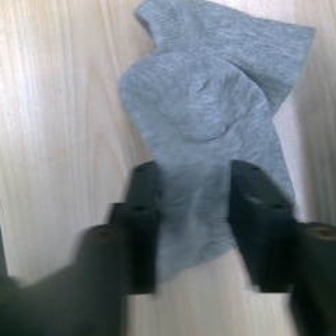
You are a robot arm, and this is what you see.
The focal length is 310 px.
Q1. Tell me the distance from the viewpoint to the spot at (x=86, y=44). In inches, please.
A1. Around 7.0 in.

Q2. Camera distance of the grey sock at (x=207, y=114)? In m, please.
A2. Around 0.134 m.

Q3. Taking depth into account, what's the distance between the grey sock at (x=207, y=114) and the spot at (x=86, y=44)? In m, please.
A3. Around 0.093 m.

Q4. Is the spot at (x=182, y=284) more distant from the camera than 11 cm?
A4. Yes.

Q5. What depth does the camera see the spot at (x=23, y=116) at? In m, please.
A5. Around 0.183 m.

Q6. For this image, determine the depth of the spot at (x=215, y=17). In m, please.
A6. Around 0.139 m.

